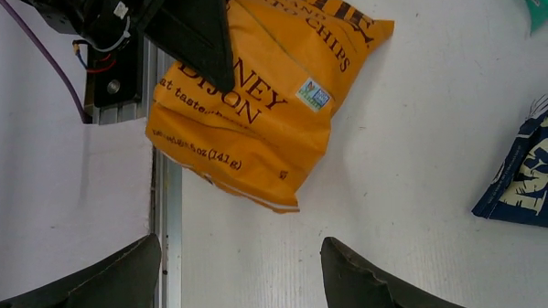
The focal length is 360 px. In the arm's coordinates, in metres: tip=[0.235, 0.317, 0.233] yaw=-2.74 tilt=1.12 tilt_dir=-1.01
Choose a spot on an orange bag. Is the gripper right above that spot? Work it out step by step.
Orange bag: pixel (265, 100)
Going straight down, the gripper lands at: (316, 265)
Error right in the image ≈ -0.022 m
Error up in the image ≈ 0.125 m
Image right, in the arm's axes = (cos(yaw), sin(yaw)) = (cos(-2.74), sin(-2.74)) = (-0.920, -0.391)
Image up, in the arm's axes = (-sin(yaw), cos(yaw)) = (0.391, -0.920)
Move = error right × image right + error up × image up = -0.022 × (-0.920, -0.391) + 0.125 × (0.391, -0.920) = (0.069, -0.106) m
Goal = tip + move = (0.235, 0.317) + (0.069, -0.106) = (0.304, 0.211) m
Distance to move = √(0.069² + (-0.106)²) = 0.126 m
Lined up (within 0.02 m)? 0.126 ≥ 0.02, so no
